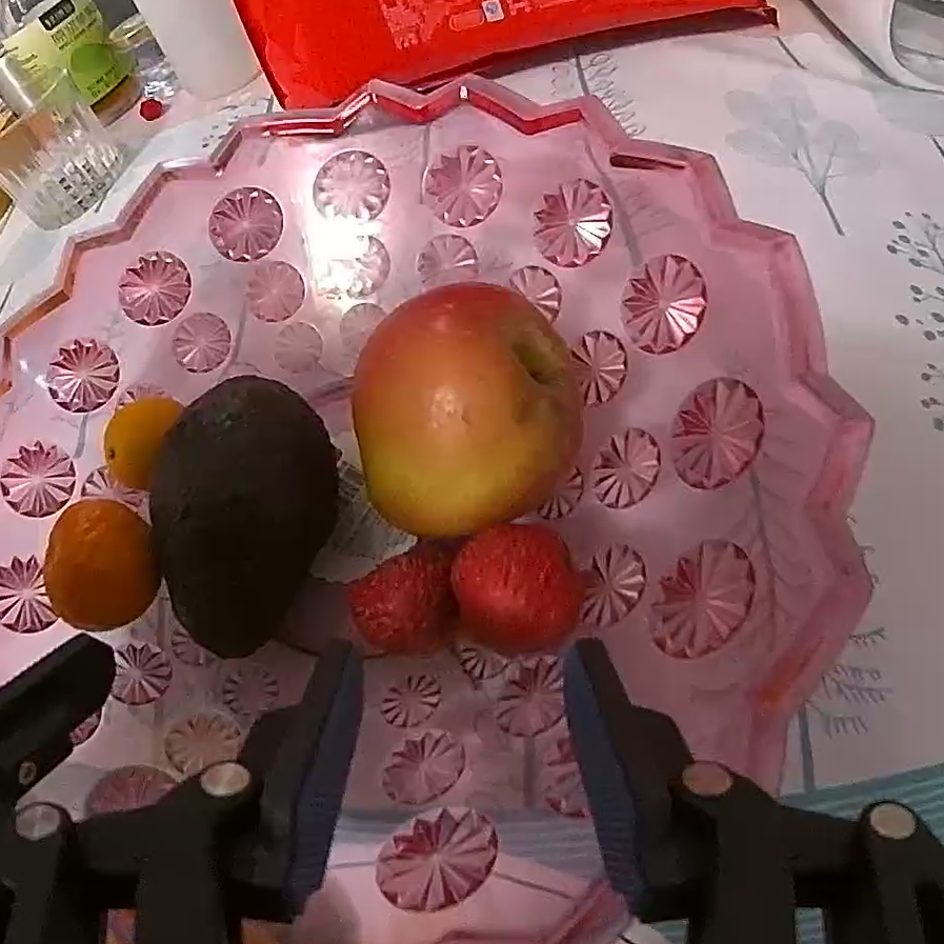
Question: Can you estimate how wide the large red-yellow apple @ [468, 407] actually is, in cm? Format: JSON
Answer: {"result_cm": 5.8}

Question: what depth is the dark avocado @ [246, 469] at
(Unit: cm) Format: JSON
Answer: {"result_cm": 16.5}

